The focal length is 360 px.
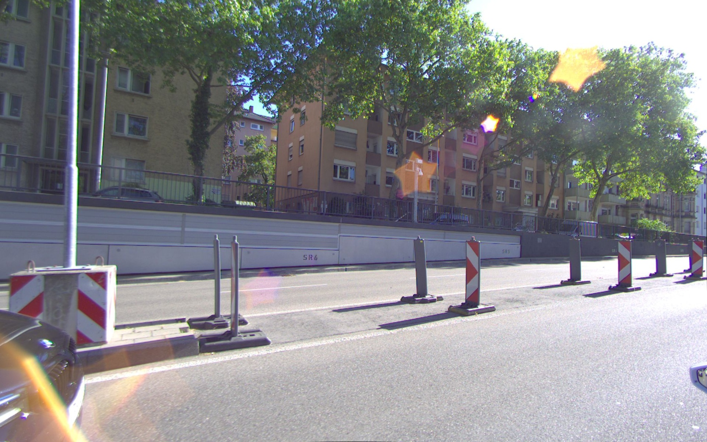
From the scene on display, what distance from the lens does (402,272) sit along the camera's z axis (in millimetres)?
12930

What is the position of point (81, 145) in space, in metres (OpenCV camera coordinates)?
(-19.44, -5.33, 25.67)

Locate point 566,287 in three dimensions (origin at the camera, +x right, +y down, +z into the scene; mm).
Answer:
(5116, 1477, 8807)

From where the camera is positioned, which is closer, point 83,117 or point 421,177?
point 83,117

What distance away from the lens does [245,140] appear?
5323cm

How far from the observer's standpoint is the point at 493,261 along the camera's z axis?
18261 millimetres

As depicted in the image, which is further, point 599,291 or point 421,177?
point 421,177

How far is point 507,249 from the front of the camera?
2082cm

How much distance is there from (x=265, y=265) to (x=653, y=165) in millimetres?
40815

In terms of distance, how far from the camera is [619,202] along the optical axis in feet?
176

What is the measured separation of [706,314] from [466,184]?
115ft

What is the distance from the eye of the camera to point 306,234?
47.6 ft

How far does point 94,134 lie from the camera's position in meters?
22.0

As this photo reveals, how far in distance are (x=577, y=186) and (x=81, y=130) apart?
170ft

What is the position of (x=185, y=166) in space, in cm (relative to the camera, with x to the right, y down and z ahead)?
(-1161, -374, 2470)

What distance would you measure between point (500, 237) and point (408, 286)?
44.0 ft

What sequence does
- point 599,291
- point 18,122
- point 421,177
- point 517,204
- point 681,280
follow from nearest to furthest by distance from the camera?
point 599,291 < point 681,280 < point 18,122 < point 421,177 < point 517,204

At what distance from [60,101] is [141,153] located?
22.5 meters

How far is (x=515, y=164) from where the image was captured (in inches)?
1672

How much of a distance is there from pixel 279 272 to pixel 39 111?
62.0 feet

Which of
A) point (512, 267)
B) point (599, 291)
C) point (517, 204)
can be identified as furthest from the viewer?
point (517, 204)

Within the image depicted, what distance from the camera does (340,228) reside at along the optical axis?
50.0ft

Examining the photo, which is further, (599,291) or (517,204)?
(517,204)
